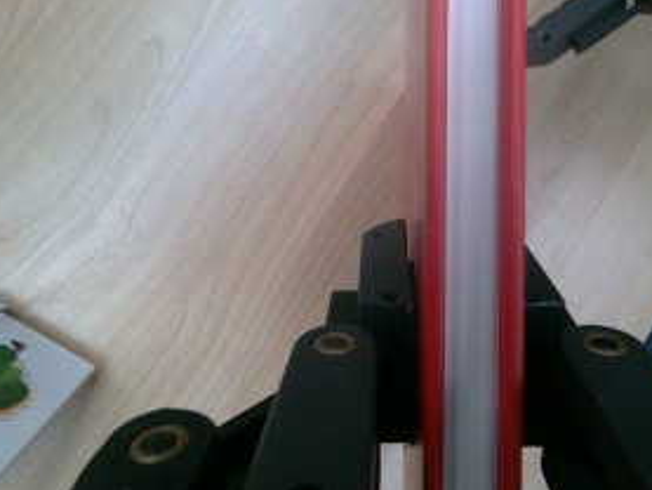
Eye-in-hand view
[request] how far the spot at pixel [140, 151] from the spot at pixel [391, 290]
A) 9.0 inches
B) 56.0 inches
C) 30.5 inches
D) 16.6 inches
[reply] A) 9.0 inches
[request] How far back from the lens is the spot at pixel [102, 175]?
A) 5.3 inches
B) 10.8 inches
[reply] B) 10.8 inches
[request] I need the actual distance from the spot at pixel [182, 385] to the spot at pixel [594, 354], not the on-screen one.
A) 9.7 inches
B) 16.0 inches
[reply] A) 9.7 inches
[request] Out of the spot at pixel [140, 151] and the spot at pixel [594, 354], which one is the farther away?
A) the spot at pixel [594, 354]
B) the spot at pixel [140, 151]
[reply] B) the spot at pixel [140, 151]
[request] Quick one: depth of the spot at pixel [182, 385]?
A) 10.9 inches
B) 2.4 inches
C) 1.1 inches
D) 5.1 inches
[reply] A) 10.9 inches
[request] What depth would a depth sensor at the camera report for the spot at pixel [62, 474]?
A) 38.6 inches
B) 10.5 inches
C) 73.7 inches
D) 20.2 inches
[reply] B) 10.5 inches
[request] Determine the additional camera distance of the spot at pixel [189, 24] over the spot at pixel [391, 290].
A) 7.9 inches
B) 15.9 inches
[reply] A) 7.9 inches
